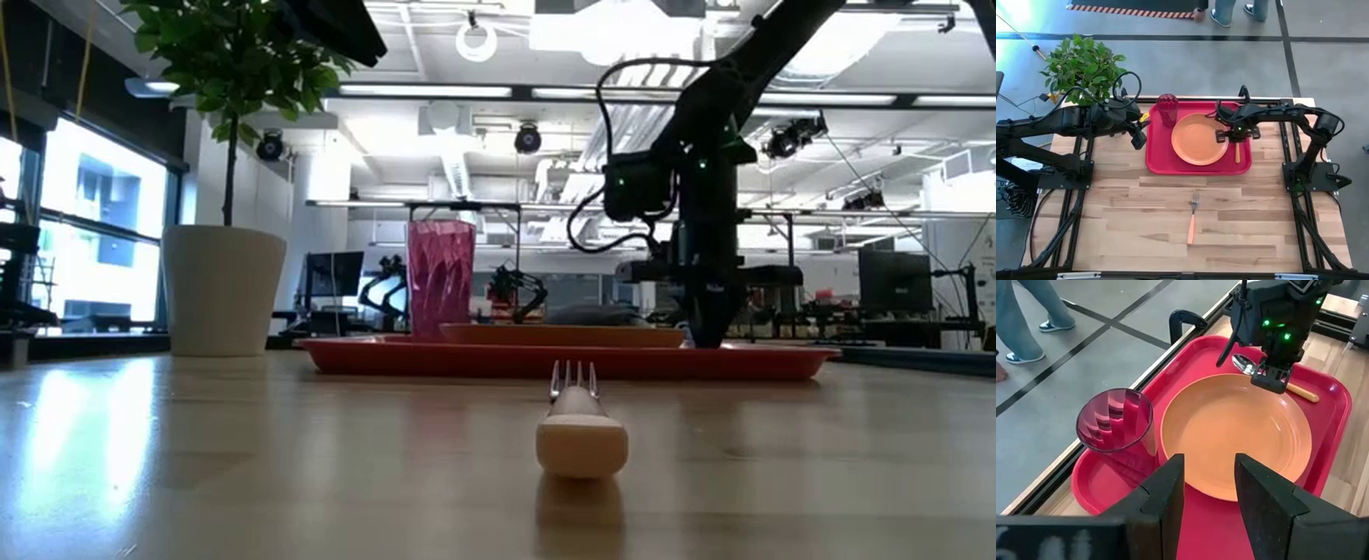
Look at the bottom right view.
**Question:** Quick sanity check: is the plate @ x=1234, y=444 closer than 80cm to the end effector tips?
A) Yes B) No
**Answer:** A

